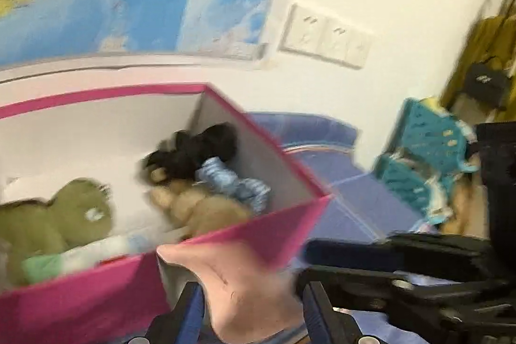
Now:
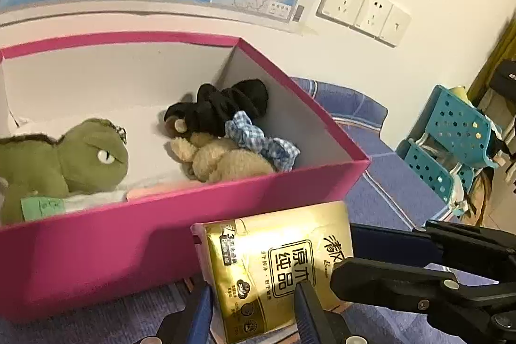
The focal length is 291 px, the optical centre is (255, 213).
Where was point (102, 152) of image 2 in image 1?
[91, 210]
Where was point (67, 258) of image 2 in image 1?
[71, 309]
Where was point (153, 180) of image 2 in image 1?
[138, 229]
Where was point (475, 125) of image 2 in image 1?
[448, 132]
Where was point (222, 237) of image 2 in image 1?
moved
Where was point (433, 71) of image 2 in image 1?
[402, 86]
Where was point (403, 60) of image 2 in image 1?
[370, 80]
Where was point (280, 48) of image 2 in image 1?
[247, 86]
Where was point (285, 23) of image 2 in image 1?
[251, 61]
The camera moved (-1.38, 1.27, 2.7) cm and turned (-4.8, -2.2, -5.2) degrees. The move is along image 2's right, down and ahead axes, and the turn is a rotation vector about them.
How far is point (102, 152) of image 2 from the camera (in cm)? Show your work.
In image 1: (91, 210)
Lens distortion: too large to triangulate
Depth by eye ≈ 20.0 cm
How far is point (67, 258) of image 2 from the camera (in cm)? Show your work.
In image 1: (71, 309)
Lens distortion: too large to triangulate
Depth by eye ≈ 12.3 cm
